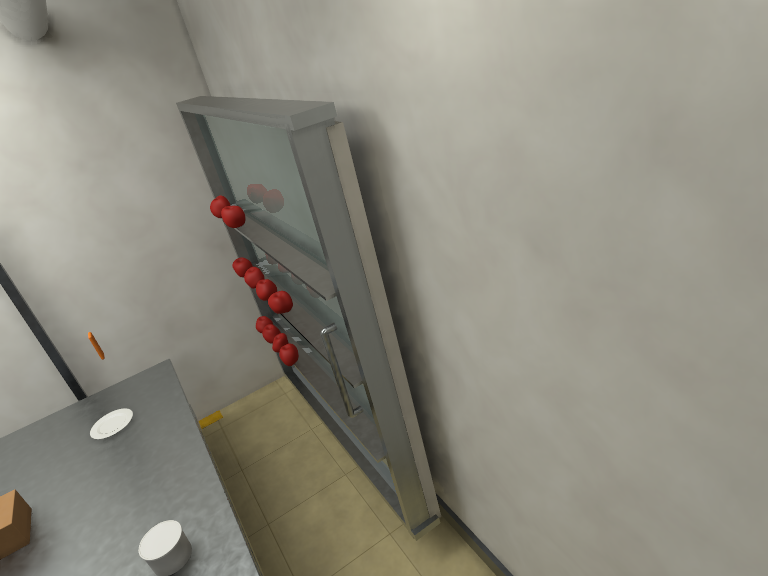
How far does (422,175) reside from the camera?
1.730 metres

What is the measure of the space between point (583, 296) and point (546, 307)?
15.9cm

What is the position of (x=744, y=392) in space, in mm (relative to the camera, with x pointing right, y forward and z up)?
(743, 1041, -215)

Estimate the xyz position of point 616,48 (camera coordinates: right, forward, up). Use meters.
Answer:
(0.443, 0.962, 0.456)

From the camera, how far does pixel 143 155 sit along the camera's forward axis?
358.8cm

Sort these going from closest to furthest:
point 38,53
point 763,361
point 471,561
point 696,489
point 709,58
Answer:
point 709,58, point 763,361, point 696,489, point 471,561, point 38,53

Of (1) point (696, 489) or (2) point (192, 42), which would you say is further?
(2) point (192, 42)

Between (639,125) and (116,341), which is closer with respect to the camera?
(639,125)

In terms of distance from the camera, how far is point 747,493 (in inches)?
44.97

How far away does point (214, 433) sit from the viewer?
14.038ft

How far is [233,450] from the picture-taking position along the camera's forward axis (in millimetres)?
4049

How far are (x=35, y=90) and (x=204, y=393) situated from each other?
256.8 centimetres

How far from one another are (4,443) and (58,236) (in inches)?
54.66

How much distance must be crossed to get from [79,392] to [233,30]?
281.3cm

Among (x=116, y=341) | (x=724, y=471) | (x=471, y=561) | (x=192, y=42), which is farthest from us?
(x=116, y=341)

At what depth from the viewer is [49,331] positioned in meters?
3.631

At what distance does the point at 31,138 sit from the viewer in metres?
3.229

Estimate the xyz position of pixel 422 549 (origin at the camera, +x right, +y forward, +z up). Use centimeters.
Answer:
(22.7, 297.5, -154.0)

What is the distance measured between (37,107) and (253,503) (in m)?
2.965

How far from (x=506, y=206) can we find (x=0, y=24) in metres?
3.318

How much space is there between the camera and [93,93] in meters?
3.323

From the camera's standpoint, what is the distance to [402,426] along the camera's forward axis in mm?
2516

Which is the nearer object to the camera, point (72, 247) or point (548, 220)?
point (548, 220)
